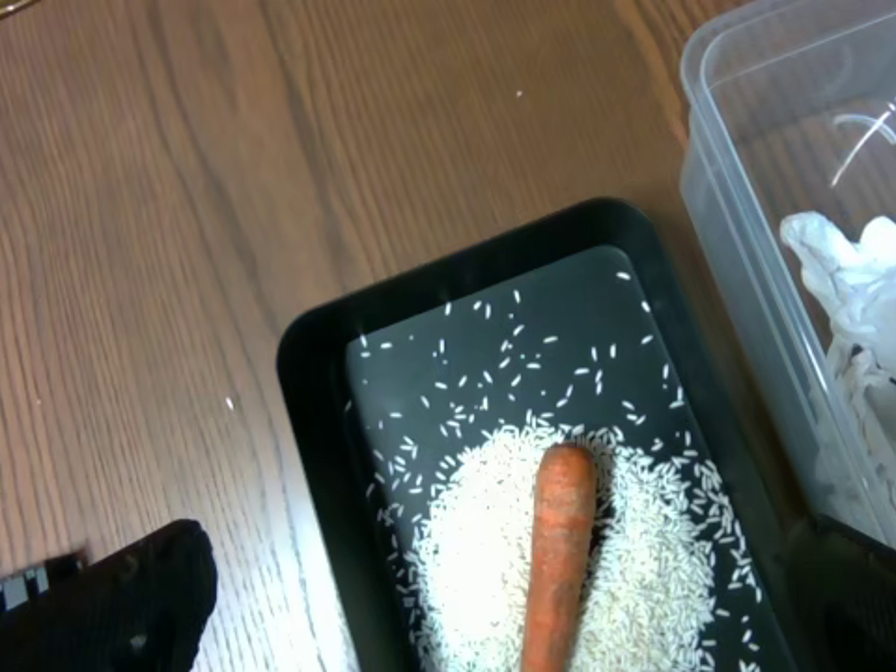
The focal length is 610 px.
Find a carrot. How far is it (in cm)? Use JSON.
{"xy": [566, 486], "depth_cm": 26.6}
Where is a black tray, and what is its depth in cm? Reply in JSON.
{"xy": [557, 260], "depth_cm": 31.0}
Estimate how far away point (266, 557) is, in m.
0.316
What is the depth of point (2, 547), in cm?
34.1
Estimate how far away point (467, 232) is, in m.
0.324
